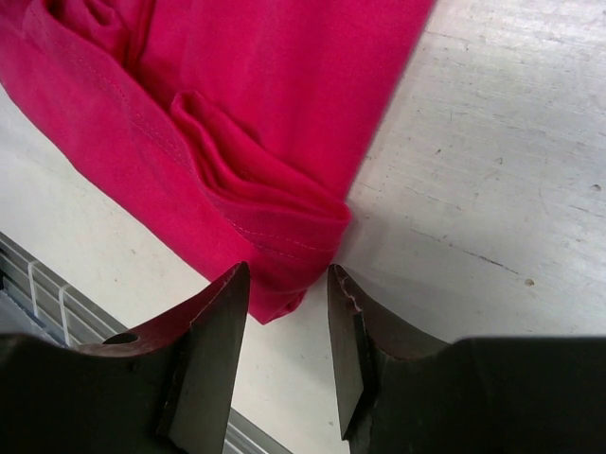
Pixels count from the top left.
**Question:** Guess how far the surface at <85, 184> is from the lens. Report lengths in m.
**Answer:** 0.240 meters.

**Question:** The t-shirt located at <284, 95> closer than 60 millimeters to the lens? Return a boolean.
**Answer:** False

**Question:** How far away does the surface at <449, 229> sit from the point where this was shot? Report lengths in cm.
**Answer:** 13.0 centimeters.

